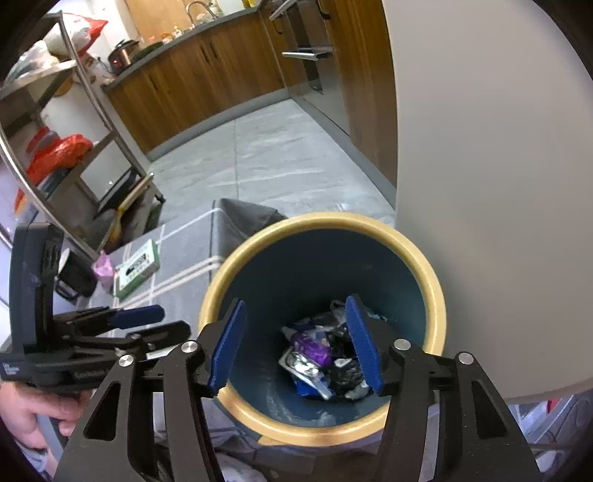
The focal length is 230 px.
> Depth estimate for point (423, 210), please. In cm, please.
22.6 centimetres
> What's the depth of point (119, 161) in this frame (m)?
1.054 metres
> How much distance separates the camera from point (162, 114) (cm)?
123.7 centimetres
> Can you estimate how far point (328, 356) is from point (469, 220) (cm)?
25.8 centimetres
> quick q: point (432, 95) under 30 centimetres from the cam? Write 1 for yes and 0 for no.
1
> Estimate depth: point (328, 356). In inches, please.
11.9 inches
